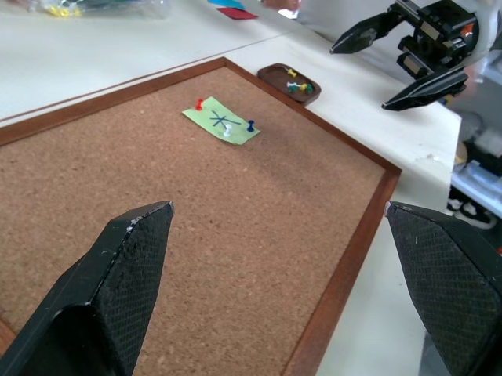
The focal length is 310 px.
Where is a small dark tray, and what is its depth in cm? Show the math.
Pixel: (267, 76)
Edges: (266, 67), (316, 98)
Apparent span = sqrt((316 - 266)^2 + (98 - 67)^2) = 59 px
Real span ≈ 9.1 cm
Distance = focal length * real span / apparent span = 310 * 9.1 / 59 = 47.8 cm
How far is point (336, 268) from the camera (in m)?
0.253
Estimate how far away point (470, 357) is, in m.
0.063
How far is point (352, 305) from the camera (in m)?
0.241
